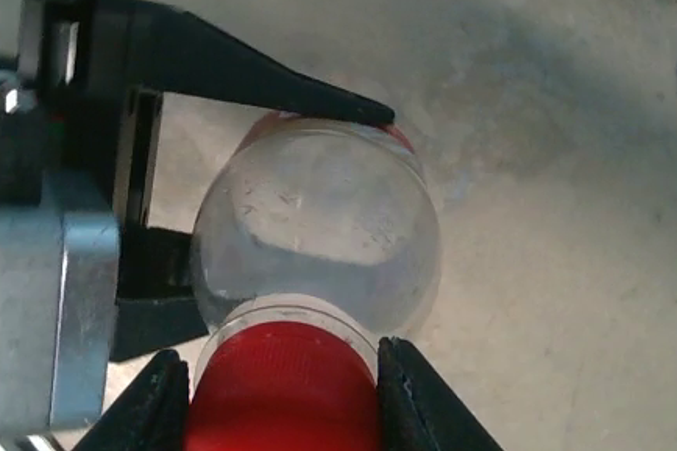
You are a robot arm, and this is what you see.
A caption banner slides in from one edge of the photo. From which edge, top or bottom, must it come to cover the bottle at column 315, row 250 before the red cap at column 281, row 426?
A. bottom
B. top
B.
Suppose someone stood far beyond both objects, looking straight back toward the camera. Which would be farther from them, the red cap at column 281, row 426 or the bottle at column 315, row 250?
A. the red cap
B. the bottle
A.
